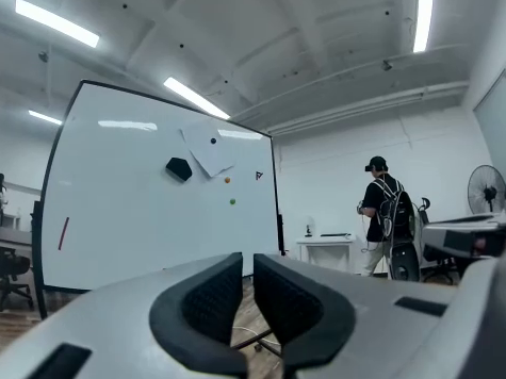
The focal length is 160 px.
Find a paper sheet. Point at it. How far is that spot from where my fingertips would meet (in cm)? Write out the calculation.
Where the fingertips would meet: at (262, 248), depth ~ 11.0 cm
Paper sheet: at (212, 152), depth ~ 85.2 cm
Forward = object depth - fingertip depth = 85.2 - 11.0 = 74.2 cm
Right of the fingertips ~ -21.8 cm
Down from the fingertips ~ -17.2 cm
Total distance = sqrt(forward**2 + right**2 + down**2) = sqrt(74.2**2 + (-21.8)**2 + (-17.2)**2) = 79.2 cm
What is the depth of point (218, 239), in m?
0.76
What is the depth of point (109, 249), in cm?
45.5
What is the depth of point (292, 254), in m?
2.80
